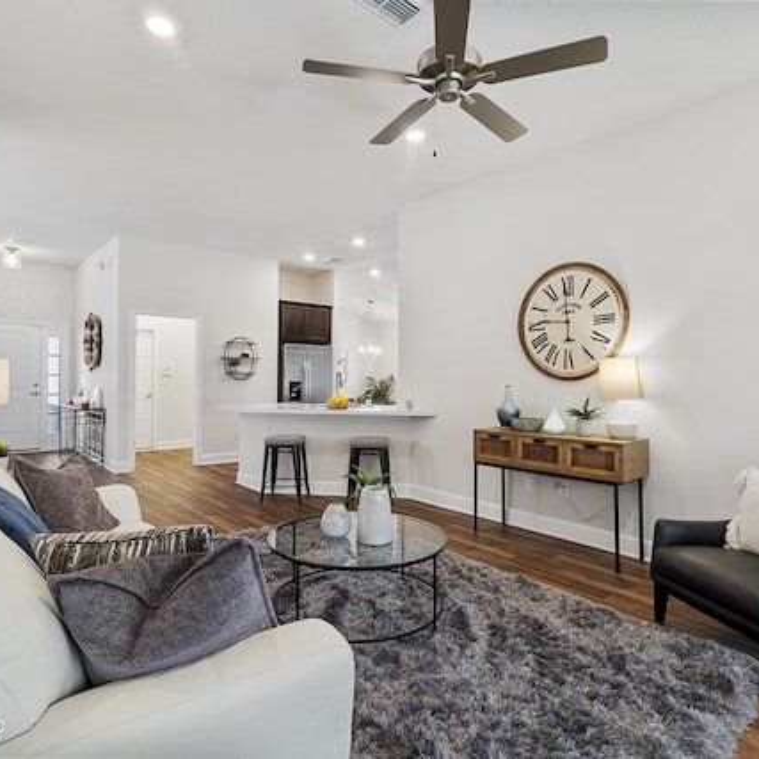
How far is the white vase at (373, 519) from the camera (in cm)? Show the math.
Opposite edges: (375, 485), (375, 547)
Physical size: about 29.5 cm
Apparent size = 547 - 485 = 62 px
Focal length: about 510 px
Depth = focal length * physical size / apparent size = 510 * 29.5 / 62 = 242.7 cm
